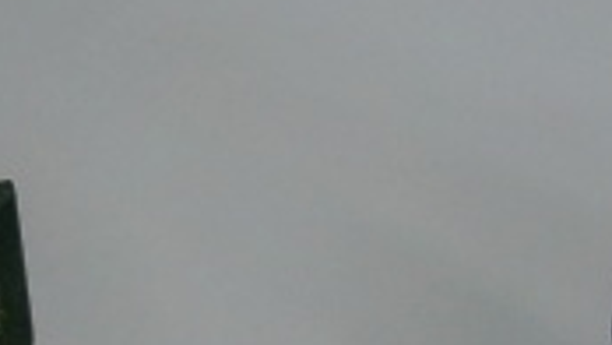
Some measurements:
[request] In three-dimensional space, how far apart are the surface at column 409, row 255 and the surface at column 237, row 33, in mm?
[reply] Somewhere around 156 mm.
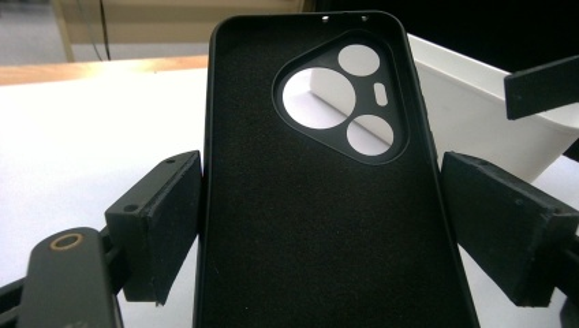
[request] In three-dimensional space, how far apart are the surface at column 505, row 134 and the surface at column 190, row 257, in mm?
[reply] Somewhere around 254 mm.
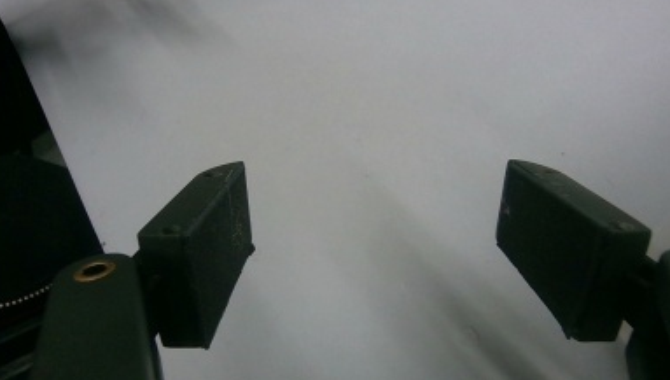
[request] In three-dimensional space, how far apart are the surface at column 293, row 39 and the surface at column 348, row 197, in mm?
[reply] Somewhere around 130 mm.
